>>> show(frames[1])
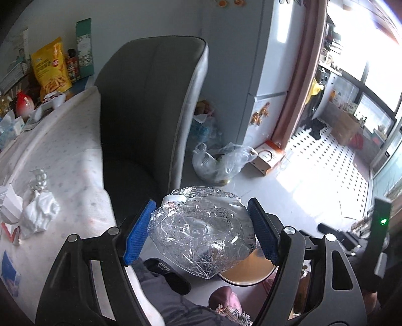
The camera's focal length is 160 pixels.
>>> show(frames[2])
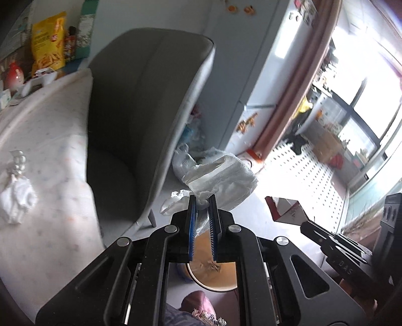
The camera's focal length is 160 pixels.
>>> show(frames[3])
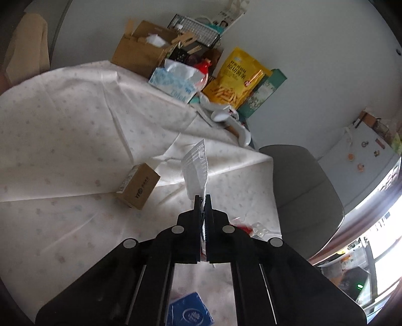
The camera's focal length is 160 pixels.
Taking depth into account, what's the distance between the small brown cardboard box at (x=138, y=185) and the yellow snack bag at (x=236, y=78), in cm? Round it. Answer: Around 65 cm.
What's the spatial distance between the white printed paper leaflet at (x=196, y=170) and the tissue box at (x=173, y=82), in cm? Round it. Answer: I get 36 cm.
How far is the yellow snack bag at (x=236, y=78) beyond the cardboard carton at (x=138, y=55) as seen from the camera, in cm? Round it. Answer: 24 cm farther.
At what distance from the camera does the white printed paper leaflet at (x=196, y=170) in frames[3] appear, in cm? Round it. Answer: Maybe 13 cm.
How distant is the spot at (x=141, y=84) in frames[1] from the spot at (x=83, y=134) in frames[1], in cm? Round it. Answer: Approximately 23 cm.
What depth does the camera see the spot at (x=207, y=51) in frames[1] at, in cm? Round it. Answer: The depth is 26 cm.
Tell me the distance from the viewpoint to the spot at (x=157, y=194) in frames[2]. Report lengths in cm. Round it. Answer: Depth: 35 cm.
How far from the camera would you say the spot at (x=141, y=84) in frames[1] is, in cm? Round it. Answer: Looks like 39 cm.
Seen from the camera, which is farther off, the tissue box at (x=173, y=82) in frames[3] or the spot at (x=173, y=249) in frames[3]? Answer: I think the tissue box at (x=173, y=82) in frames[3].
